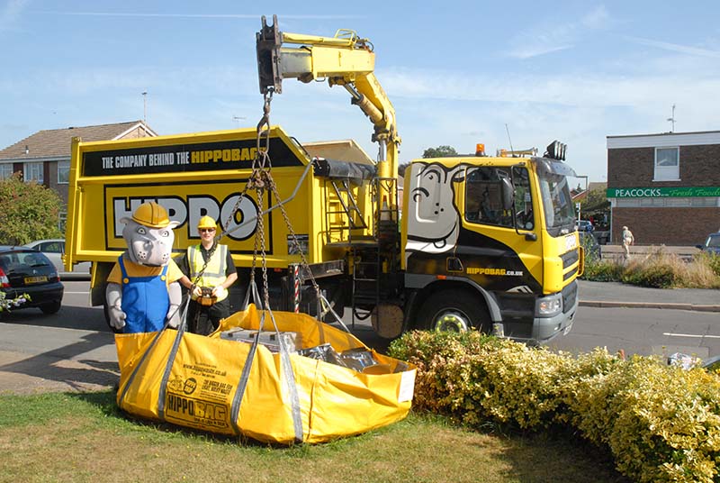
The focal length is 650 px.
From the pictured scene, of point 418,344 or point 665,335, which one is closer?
point 418,344

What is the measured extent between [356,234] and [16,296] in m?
6.57

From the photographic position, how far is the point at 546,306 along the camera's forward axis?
7.15 meters

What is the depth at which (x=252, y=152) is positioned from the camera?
8.56 metres

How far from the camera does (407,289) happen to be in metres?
7.91

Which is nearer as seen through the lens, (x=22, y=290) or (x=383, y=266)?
(x=383, y=266)

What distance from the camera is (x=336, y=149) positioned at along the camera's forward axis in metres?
9.58

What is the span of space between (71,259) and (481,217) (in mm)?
6702

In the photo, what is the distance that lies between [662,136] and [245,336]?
36171mm

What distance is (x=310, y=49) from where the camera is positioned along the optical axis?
7957 millimetres

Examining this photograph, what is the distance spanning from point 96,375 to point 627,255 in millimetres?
15110

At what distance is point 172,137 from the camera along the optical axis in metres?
9.10

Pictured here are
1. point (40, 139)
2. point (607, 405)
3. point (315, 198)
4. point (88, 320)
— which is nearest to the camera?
point (607, 405)

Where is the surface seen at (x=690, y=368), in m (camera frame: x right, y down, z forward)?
(2.53, 0.97, 4.94)

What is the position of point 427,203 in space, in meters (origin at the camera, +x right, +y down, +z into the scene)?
(0.80, -0.45, 7.58)

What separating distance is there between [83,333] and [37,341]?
83 cm

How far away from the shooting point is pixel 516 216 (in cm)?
718

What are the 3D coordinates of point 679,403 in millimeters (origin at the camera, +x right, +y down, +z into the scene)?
(1845, 934, 3730)

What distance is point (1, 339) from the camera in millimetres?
9766

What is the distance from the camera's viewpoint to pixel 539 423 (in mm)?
4746

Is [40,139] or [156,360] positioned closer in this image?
[156,360]

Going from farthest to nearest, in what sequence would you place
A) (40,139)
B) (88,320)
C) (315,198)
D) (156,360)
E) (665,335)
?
(40,139), (88,320), (665,335), (315,198), (156,360)

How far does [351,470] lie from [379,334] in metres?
4.13
